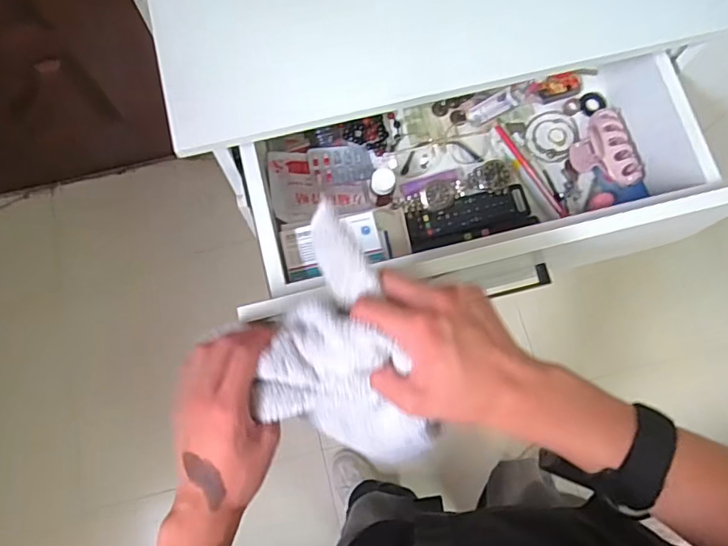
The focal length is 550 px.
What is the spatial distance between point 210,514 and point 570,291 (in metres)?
1.444

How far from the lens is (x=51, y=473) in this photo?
4.722 feet

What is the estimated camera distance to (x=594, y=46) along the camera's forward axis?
4.144 ft

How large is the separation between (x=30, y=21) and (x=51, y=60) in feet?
0.365

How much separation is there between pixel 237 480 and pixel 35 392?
1.404 m

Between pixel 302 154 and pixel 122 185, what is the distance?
118.1 centimetres

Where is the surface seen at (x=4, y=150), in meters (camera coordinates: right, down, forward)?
(-0.946, -0.323, 1.443)

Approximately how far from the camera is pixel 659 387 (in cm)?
163.8

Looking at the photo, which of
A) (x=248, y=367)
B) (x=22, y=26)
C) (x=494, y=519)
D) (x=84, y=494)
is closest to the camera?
(x=248, y=367)

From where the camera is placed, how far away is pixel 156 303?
1.723 metres

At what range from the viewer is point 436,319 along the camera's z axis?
14.31 inches

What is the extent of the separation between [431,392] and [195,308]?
153.6 cm

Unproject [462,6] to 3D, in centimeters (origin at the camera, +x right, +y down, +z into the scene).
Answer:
(22.4, -60.4, 125.6)

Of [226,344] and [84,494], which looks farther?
[84,494]

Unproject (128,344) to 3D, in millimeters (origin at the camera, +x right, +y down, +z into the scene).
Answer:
(-712, 218, 1664)

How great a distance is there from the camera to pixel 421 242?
695 millimetres

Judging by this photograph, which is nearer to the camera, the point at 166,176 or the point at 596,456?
the point at 596,456

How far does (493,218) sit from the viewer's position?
692 mm

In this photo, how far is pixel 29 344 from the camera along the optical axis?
155.3cm

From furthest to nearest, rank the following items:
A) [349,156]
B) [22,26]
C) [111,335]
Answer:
[111,335]
[22,26]
[349,156]

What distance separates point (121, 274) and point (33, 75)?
2.085 feet

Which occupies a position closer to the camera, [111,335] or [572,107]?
[572,107]

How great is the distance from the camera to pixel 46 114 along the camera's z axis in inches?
53.68
